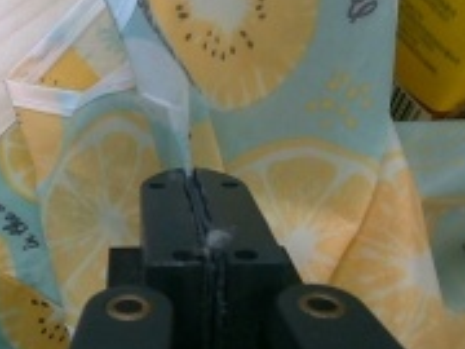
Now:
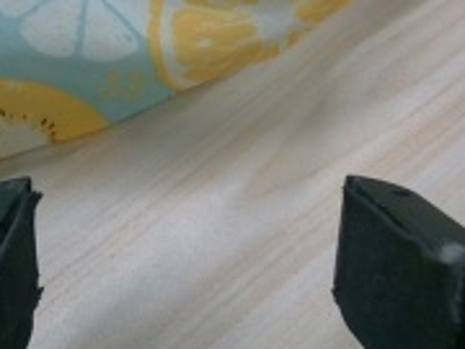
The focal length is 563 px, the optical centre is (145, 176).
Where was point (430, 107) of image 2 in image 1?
out of view
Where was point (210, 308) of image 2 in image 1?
out of view
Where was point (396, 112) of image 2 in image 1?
out of view
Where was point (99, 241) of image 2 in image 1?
out of view
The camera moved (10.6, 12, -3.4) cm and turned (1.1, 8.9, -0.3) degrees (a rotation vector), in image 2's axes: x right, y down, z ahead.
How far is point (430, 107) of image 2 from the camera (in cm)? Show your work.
Same point in image 1: out of view, so can't triangulate
Depth by eye ≈ 16.4 cm
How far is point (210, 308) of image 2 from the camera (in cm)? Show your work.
Same point in image 1: out of view, so can't triangulate
Depth by eye ≈ 13.5 cm
